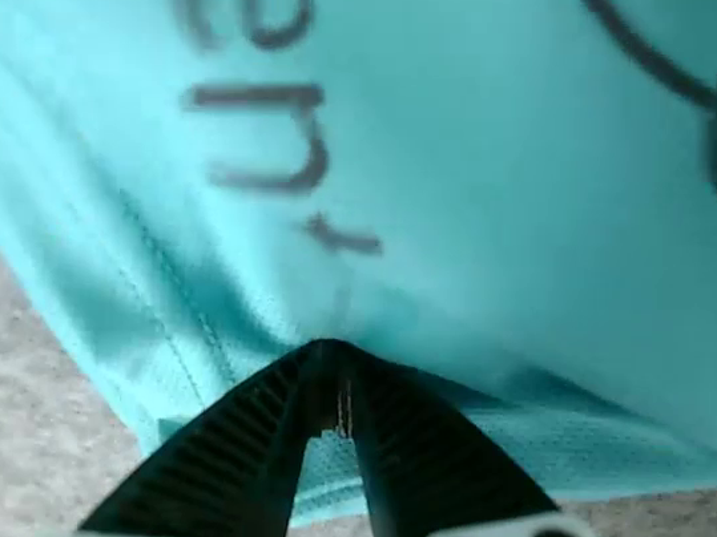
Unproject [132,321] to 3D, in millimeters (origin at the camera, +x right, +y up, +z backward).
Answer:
(-43, -10, -116)

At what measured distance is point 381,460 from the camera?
9.4 centimetres

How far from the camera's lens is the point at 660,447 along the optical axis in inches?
5.19

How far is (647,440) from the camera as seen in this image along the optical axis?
0.430ft

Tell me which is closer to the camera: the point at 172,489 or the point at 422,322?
the point at 172,489

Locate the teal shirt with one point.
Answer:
[483, 148]

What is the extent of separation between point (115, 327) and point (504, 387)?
0.259 feet

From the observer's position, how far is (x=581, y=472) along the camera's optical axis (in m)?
0.130

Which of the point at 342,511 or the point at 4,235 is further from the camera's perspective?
the point at 342,511

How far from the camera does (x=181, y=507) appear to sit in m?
0.085

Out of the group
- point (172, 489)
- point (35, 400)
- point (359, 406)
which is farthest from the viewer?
point (35, 400)

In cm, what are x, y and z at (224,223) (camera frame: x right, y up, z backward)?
(-2.4, 0.8, -10.6)

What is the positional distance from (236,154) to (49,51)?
1.17 inches

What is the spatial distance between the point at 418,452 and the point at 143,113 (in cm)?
6.8

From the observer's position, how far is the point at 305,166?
100 mm

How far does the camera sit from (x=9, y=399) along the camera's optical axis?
0.131 m

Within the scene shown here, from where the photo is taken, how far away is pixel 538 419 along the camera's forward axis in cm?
12.8
